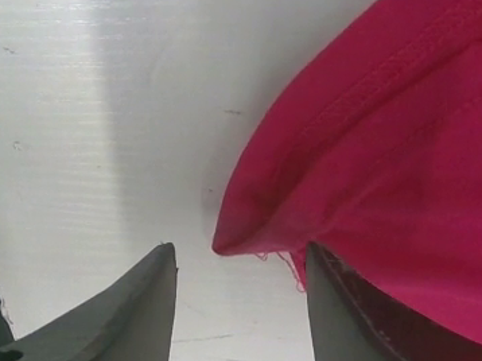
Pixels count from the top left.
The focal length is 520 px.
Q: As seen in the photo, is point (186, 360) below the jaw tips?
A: yes
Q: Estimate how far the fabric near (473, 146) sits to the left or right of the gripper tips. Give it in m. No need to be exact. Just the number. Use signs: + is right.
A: 0.06
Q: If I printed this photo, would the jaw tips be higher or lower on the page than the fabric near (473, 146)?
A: lower
